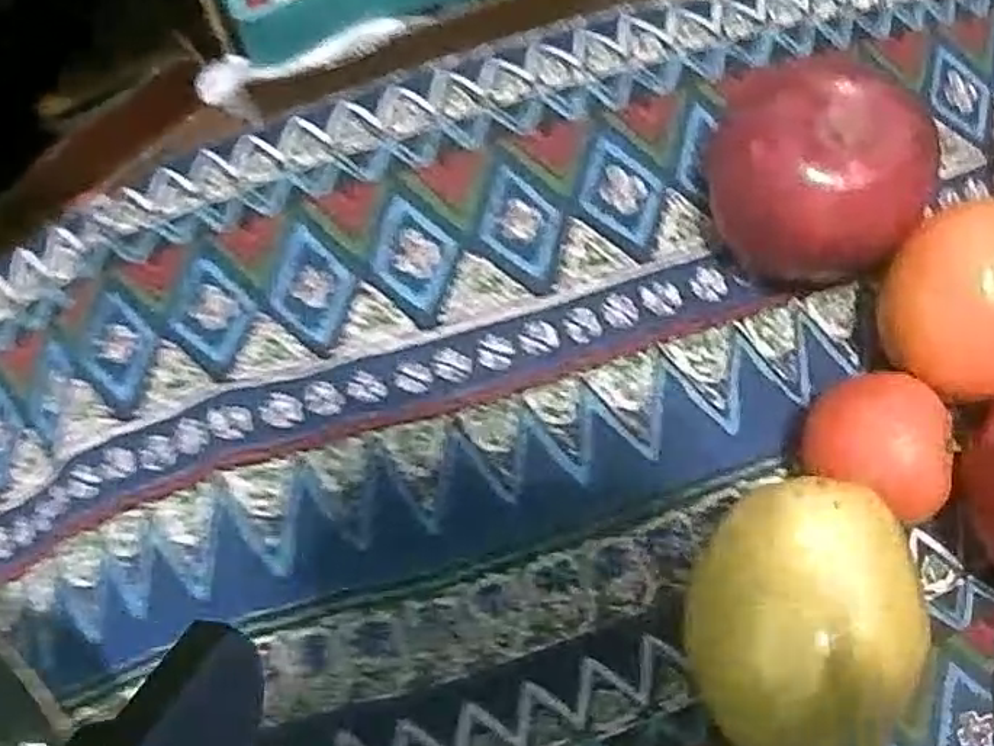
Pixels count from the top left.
- Moving the yellow pear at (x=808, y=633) away from the photo's centre by pulling: which side is the puller on, left or right?
A. left B. right
- B
- In image coordinates where y increases downward, which object has the smaller y value: the yellow pear or the red apple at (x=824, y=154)?
A. the red apple B. the yellow pear
- A
- If this photo were flipped top-to-bottom, on which side would the red apple appear, left or right?
A. left B. right
- B
